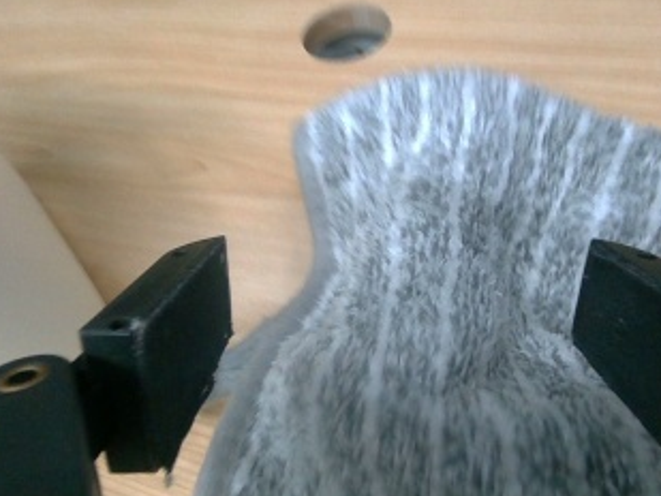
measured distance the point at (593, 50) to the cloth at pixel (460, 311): 15 cm
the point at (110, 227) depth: 22 cm
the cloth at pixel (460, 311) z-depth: 15 cm
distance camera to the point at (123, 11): 32 cm
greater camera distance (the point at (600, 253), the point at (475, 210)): The point at (475, 210)
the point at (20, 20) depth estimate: 35 cm
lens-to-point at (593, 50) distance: 21 cm
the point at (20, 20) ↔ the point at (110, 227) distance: 23 cm
